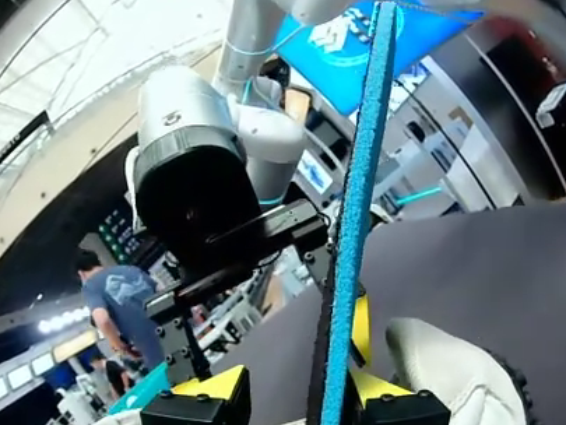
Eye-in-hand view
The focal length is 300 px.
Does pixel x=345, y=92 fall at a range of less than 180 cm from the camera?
yep
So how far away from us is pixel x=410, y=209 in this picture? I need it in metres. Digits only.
3.884
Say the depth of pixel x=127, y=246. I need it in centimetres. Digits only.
590.9
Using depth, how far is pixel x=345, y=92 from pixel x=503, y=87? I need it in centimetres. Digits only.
103.5
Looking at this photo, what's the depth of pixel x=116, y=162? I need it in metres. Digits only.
5.269
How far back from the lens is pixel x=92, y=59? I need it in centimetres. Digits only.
416.5
